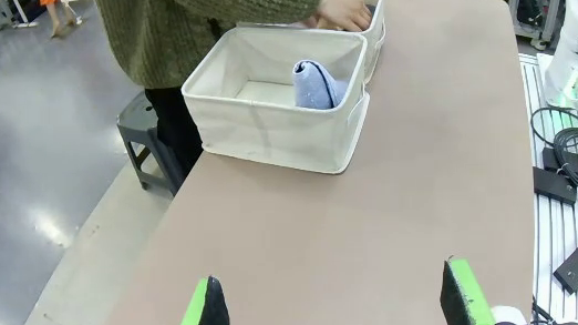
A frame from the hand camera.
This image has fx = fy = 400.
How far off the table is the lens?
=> The lens's height over the table is 52.2 cm.
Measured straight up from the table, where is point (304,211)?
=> Relative to the table, the height of point (304,211) is 0.0 cm.
